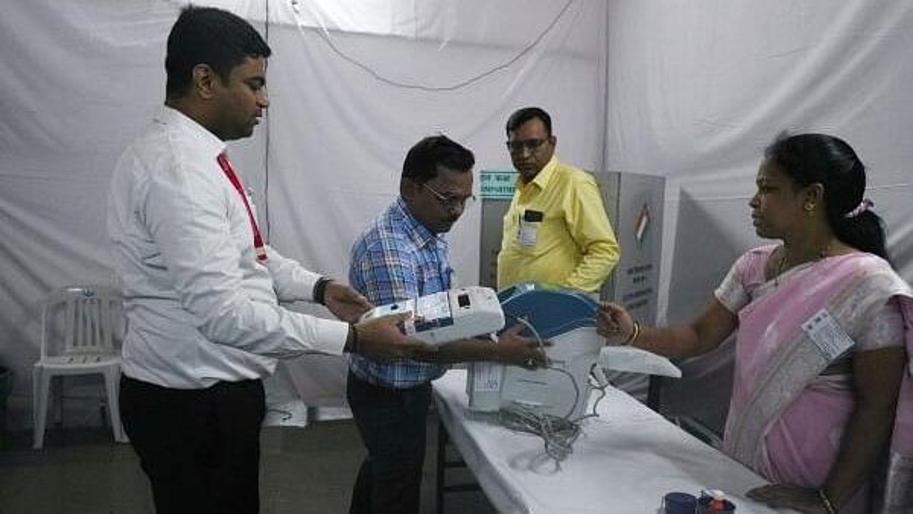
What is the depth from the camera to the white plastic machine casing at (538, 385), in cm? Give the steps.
Opposite edges: (466, 371), (591, 371)
Actual size across the line of sight ≈ 29.4 cm
Size in pixels = 591 - 466 = 125 px
Focal length ≈ 630 px
Depth = focal length · actual size / size in pixels = 630 · 29.4 / 125 = 148.2 cm
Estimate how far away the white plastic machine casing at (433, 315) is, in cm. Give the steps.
Opposite edges: (362, 319), (495, 291)
Actual size across the line of sight ≈ 28.1 cm
Size in pixels = √((495 - 362)² + (319 - 291)²) = 136 px
Depth = focal length · actual size / size in pixels = 630 · 28.1 / 136 = 130.2 cm
